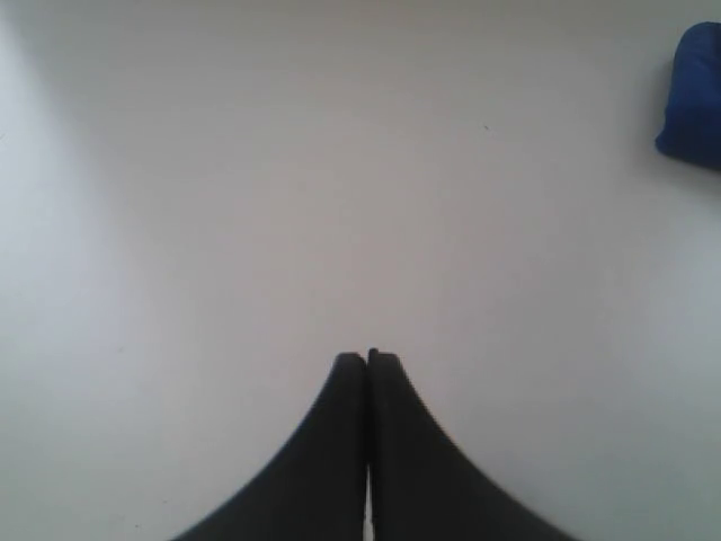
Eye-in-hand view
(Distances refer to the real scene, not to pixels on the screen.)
Prompt: I want to know how far the point at (251, 292) is from the point at (513, 117).
Response: 0.234m

Prompt: How far away does the point at (55, 156) sit from the point where this was shot?
Response: 0.408m

Prompt: Depth check: is the point at (513, 117) in front of the point at (124, 284) from the camera's point of view? Answer yes or no.
Response: No

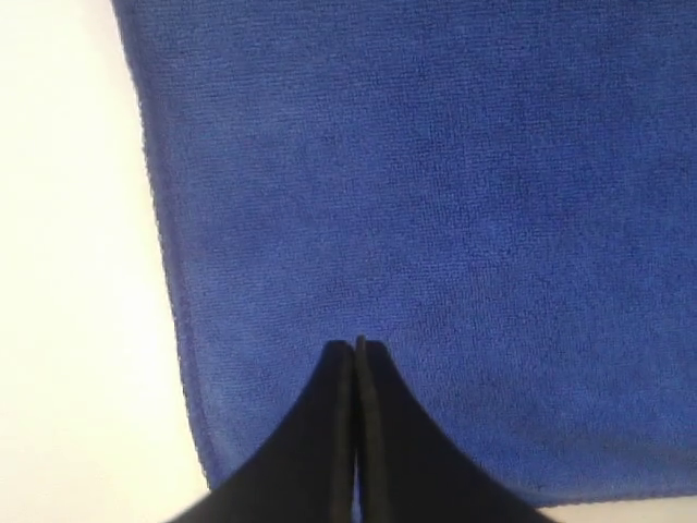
Prompt: I want to know how far the point at (632, 245) is from the point at (301, 263).
Response: 0.109m

Prompt: How far away does the point at (632, 245) sit from the point where this was shot?
Response: 0.178m

Prompt: Depth check: is the point at (316, 406) in front of the point at (24, 16) from the camera's point of view? Answer yes or no.
Response: Yes

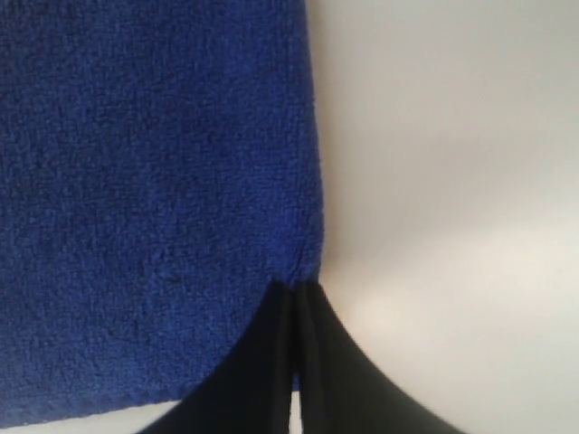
Prompt: I want to know how far the point at (206, 94) is from the point at (216, 298).
Response: 0.059m

Prompt: How far away does the point at (418, 196) sit from the point where this was shot?
Response: 0.142m

